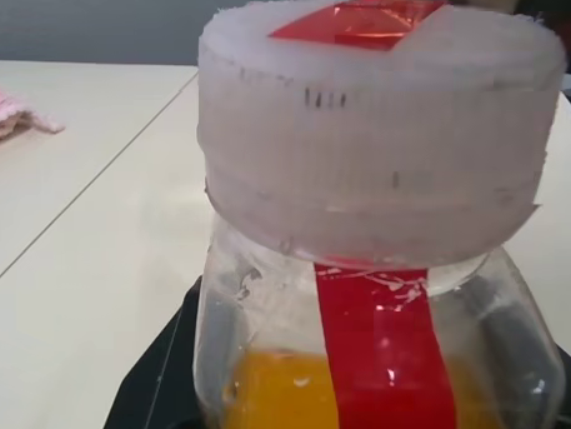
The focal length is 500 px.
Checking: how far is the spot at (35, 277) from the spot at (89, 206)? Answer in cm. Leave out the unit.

8.3

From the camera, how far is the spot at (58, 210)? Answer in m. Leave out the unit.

0.382

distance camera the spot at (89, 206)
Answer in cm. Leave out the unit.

38.5

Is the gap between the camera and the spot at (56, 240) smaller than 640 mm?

Yes

